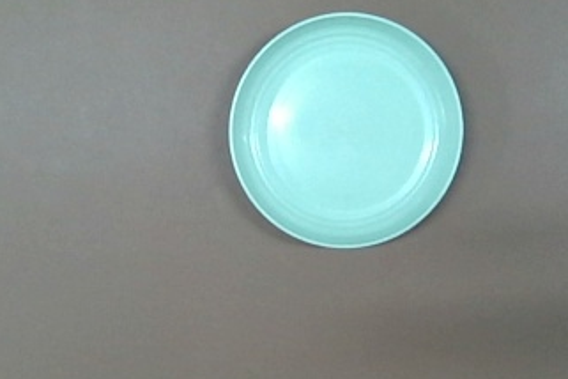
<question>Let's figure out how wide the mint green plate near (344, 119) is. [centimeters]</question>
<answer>About 19.8 centimeters, judging by the image.</answer>
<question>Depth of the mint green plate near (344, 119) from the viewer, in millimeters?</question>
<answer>Depth: 603 millimeters.</answer>
